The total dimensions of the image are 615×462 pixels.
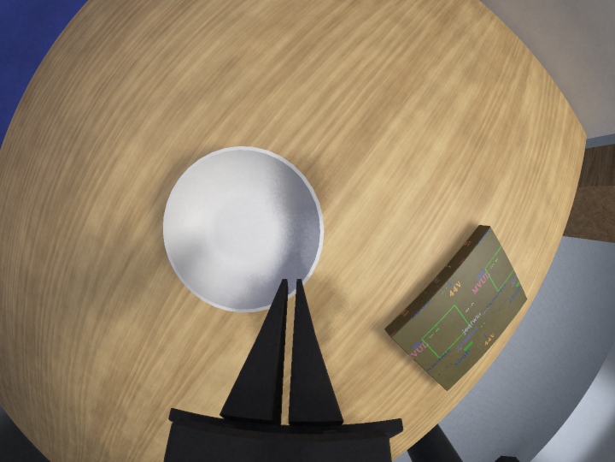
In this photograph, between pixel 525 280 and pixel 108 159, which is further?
pixel 525 280

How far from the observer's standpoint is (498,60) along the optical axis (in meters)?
0.227

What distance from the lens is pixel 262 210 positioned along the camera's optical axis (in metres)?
0.227

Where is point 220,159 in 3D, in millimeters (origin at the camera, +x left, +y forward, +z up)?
(74, 200, 61)

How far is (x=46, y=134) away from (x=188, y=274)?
33.0cm

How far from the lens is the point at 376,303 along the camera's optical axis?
24.3cm

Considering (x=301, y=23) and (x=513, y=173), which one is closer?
(x=301, y=23)

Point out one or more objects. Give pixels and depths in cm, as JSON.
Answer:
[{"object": "bowl", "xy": [243, 228], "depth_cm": 22.7}, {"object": "box", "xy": [461, 310], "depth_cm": 22.7}]

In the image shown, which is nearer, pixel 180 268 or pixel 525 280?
pixel 180 268

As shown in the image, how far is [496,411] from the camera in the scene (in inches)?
45.65

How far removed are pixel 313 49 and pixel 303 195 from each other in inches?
6.45

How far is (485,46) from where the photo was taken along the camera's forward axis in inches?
8.86

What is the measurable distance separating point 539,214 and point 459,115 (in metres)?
0.187

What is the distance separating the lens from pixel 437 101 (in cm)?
22.9

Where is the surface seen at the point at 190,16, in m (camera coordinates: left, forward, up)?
(0.144, 0.207, 0.264)

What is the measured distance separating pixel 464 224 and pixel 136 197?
35.6 centimetres

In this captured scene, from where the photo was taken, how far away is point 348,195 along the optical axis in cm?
23.3

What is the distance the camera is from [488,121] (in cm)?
23.4
